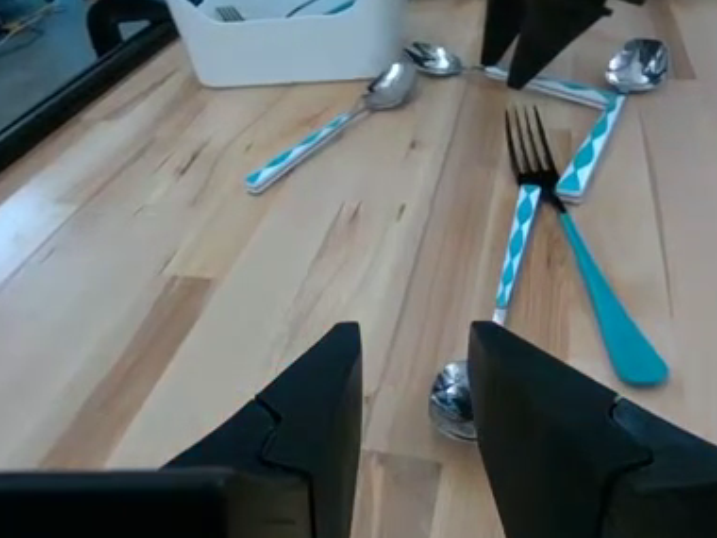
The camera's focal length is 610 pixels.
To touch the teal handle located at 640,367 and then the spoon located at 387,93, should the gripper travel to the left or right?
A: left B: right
A
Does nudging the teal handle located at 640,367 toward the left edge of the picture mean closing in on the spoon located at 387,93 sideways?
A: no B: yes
B
